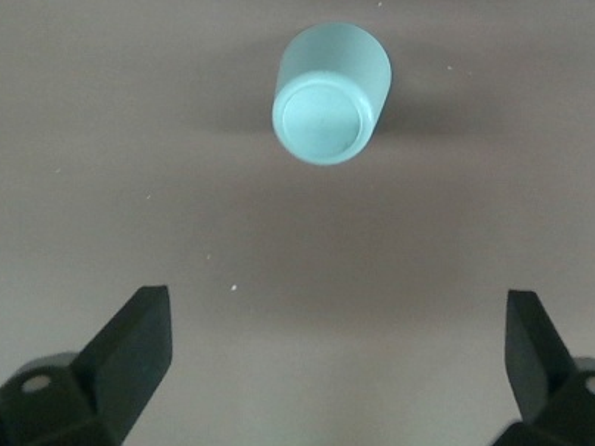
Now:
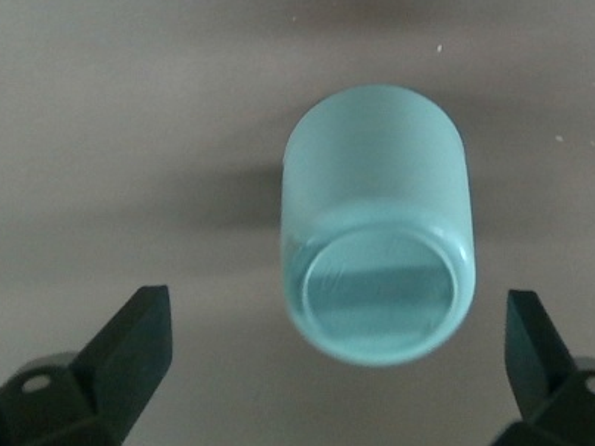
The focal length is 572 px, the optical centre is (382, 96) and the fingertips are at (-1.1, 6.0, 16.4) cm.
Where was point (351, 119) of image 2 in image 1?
[321, 38]
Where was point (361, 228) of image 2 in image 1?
[315, 86]
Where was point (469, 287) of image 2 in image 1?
[369, 126]
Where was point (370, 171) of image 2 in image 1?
[325, 59]
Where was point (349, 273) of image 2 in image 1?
[307, 110]
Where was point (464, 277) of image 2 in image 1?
[367, 119]
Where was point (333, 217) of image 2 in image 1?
[300, 79]
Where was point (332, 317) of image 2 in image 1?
[296, 132]
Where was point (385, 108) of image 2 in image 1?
[342, 34]
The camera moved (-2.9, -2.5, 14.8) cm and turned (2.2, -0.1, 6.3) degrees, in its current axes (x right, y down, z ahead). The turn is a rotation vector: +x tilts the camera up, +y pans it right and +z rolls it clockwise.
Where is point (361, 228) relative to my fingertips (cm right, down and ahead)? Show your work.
Match in image 1: (315, 86)
Lens distortion: small
Corrected for the turn = (315, 86) rotated by (-2.2, 0.1, -6.3) degrees = (317, 115)
Parallax in y = 115 - 228 = -113 px
Pixels from centre = 115 - 96 = 19 px
Depth = (focal length * move down - pixels from centre * move ahead) / parallax = (572 * (-2.5) - 19 * 14.8) / (-113) = (-1430 - 281.2) / (-113) = -1711.2 / (-113) = 15.1 cm
Right of the camera = (x - centre x) * depth / focal length = (361 - 382) * 15.1 / 572 = -0.6 cm
Down from the camera = (y - centre y) * depth / focal length = (228 - 96) * 15.1 / 572 = 3.5 cm
From the fingertips = (right, down, depth) - fingertips = (-0.6, 3.5, 15.1) - (-1.1, 6.0, 16.4) = (0.5, -2.5, -1.3) cm
Between the fingers? no
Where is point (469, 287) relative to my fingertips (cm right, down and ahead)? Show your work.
Match in image 1: (369, 126)
Lens distortion: small
Corrected for the turn = (369, 126) rotated by (-2.2, 0.1, -6.3) degrees = (375, 149)
Parallax in y = 149 - 287 = -138 px
Pixels from centre = 149 - 96 = 53 px
Depth = (focal length * move down - pixels from centre * move ahead) / parallax = (572 * (-2.5) - 53 * 14.8) / (-138) = (-1430 - 784.4) / (-138) = -2214.4 / (-138) = 16.0 cm
Right of the camera = (x - centre x) * depth / focal length = (469 - 382) * 16.0 / 572 = 2.4 cm
Down from the camera = (y - centre y) * depth / focal length = (287 - 96) * 16.0 / 572 = 5.3 cm
From the fingertips = (right, down, depth) - fingertips = (2.4, 5.3, 16.0) - (-1.1, 6.0, 16.4) = (3.5, -0.7, -0.4) cm
Between the fingers? maybe
